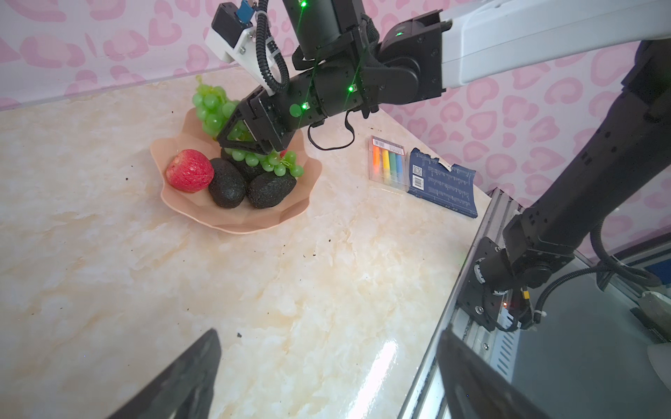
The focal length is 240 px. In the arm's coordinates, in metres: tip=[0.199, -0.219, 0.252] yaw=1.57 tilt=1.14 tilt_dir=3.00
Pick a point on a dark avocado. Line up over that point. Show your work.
Dark avocado: pixel (227, 188)
Where the gripper would land: (265, 383)
Offset right in the image: about -0.093 m
Offset up in the image: about 0.218 m
Image right, in the arm's axes = (cos(yaw), sin(yaw)) = (cos(1.57), sin(1.57)) = (0.001, 1.000)
Image up, in the arm's axes = (-sin(yaw), cos(yaw)) = (-1.000, 0.001)
Move = offset right * image right + offset up * image up = -0.093 * (0.001, 1.000) + 0.218 * (-1.000, 0.001) = (-0.218, -0.093) m
New position = tip + move = (0.199, -0.219) + (-0.218, -0.093) = (-0.019, -0.312) m
Distance to move = sqrt((-0.218)^2 + (-0.093)^2) = 0.237 m
Lined up to begin with (within 0.02 m)? 0.237 >= 0.02, so no
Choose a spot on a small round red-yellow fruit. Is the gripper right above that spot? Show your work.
Small round red-yellow fruit: pixel (189, 172)
Where the gripper would land: (265, 383)
Offset right in the image: about -0.138 m
Offset up in the image: about 0.212 m
Image right, in the arm's axes = (cos(yaw), sin(yaw)) = (cos(1.57), sin(1.57)) = (0.001, 1.000)
Image up, in the arm's axes = (-sin(yaw), cos(yaw)) = (-1.000, 0.001)
Move = offset right * image right + offset up * image up = -0.138 * (0.001, 1.000) + 0.212 * (-1.000, 0.001) = (-0.212, -0.138) m
New position = tip + move = (0.199, -0.219) + (-0.212, -0.138) = (-0.013, -0.357) m
Distance to move = sqrt((-0.212)^2 + (-0.138)^2) = 0.253 m
Lined up (within 0.02 m)? 0.253 >= 0.02, so no
